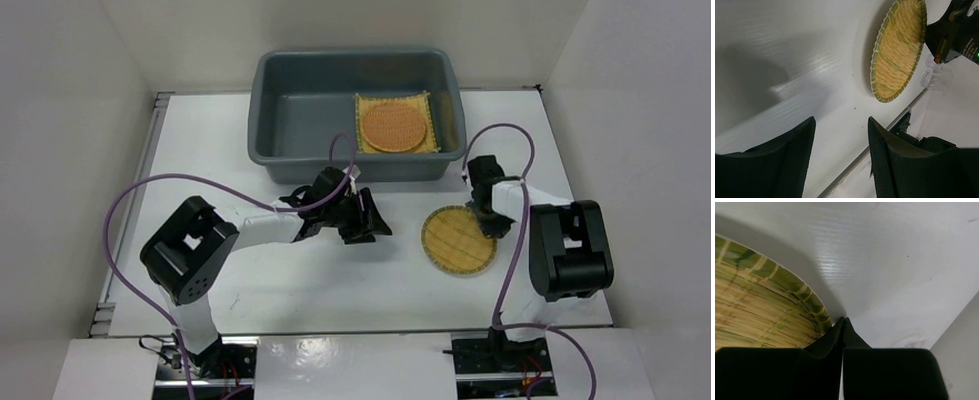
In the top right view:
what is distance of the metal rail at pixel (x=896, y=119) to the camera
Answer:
44.5 cm
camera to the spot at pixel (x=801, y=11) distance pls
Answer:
13.7 cm
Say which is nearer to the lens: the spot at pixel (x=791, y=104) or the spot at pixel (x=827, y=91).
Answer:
the spot at pixel (x=791, y=104)
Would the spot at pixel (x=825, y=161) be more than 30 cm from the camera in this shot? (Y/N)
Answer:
N
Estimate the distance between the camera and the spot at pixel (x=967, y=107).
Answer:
56.0 cm
